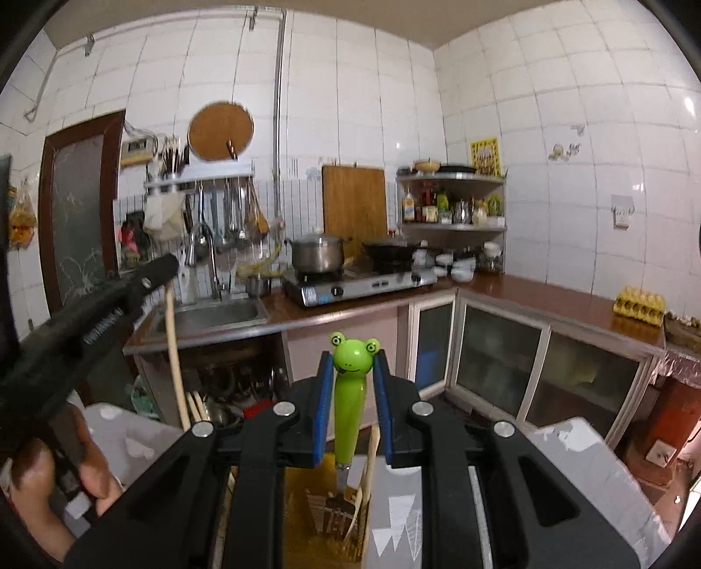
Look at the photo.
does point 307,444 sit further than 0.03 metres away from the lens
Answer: yes
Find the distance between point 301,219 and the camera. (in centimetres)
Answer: 148.1 centimetres
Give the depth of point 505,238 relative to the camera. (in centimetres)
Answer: 160.0 centimetres
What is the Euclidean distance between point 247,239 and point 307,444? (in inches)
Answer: 53.6 inches
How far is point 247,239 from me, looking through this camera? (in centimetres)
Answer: 129.2 centimetres
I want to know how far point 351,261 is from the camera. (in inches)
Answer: 62.4 inches
